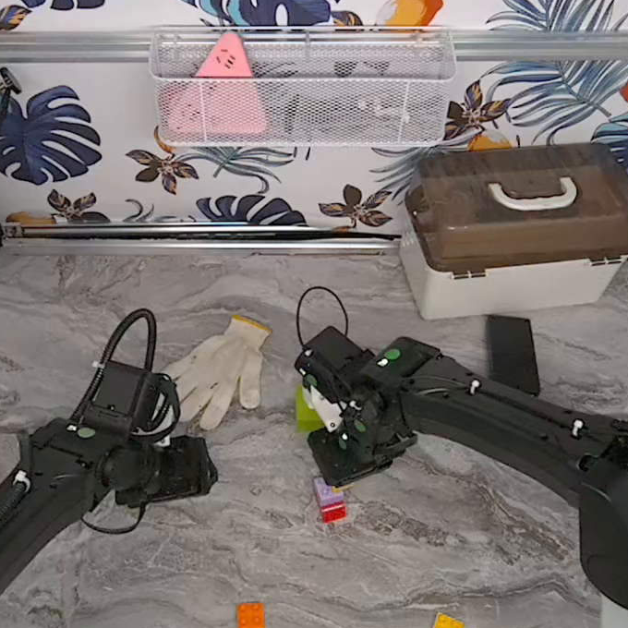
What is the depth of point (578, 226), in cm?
100.3
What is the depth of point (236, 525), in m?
0.919
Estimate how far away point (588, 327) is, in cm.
113.4
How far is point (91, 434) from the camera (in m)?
0.634
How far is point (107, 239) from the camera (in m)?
1.296
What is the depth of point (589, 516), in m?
0.497
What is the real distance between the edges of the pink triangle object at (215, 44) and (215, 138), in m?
0.119
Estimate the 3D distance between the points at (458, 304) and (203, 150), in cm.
49.2
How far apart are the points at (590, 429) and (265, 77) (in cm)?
71.7
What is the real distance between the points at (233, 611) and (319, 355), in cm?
35.8
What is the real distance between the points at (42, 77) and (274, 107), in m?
0.363
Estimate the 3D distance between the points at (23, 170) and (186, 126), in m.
0.426
